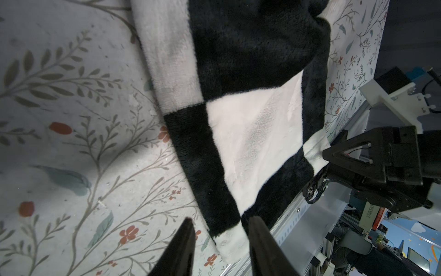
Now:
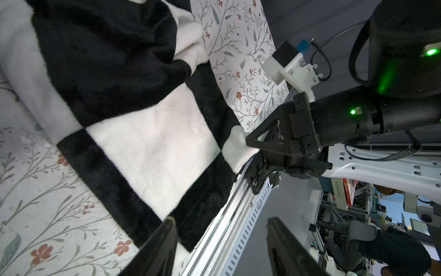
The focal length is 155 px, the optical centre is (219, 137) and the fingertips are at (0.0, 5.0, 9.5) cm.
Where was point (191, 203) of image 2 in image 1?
[263, 198]
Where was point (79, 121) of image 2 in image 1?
[202, 92]
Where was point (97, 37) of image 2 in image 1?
out of view
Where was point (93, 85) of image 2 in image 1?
[237, 39]
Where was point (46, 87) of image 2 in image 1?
[180, 30]
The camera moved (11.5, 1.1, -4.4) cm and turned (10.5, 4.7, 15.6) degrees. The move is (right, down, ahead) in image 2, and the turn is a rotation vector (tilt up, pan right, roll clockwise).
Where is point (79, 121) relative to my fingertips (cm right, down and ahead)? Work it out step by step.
Same point in image 1: (202, 92)
Lens distortion: small
Corrected for the turn = (202, 92) rotated by (-10.5, -4.7, -15.6) degrees = (182, 129)
Shift in x = 182 - 79 = 103 px
Pixels from centre = 182 - 219 = -37 px
Depth = (focal length · move right - pixels from centre · move ahead) / shift = (155 · 11.5 - (-37) · (-4.4)) / 103 = (1782.5 - 162.8) / 103 = 1619.7 / 103 = 15.7 cm
Right of the camera ≈ -14.3 cm
Down from the camera ≈ -1.5 cm
From the fingertips = (right, down, depth) - fingertips = (-14.3, -1.5, 15.7) - (0.0, 5.0, 9.5) = (-14.3, -6.5, 6.2) cm
Is that point where the fingertips would close? no
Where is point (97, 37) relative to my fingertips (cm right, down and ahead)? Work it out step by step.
Same point in image 1: out of view, so can't triangulate
Depth ≈ 17.1 cm
Right of the camera ≈ -13.5 cm
Down from the camera ≈ -10.4 cm
From the fingertips = (right, down, depth) - fingertips = (-13.5, -10.4, 17.1) - (0.0, 5.0, 9.5) = (-13.5, -15.4, 7.6) cm
Is that point where the fingertips would close? no
